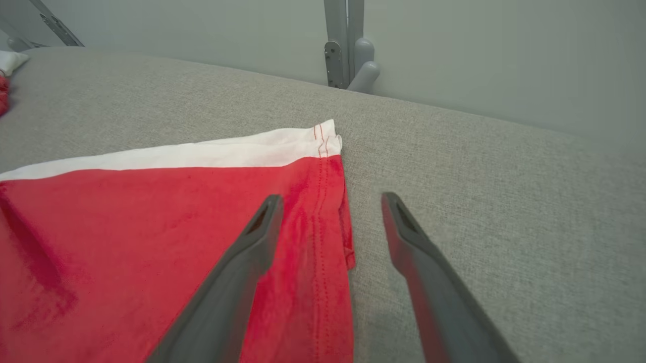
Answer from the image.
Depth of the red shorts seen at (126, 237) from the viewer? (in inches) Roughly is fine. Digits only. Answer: 6
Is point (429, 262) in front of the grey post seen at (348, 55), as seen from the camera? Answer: Yes
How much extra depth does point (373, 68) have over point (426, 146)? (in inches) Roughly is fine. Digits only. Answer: 11
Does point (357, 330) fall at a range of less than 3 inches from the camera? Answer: No
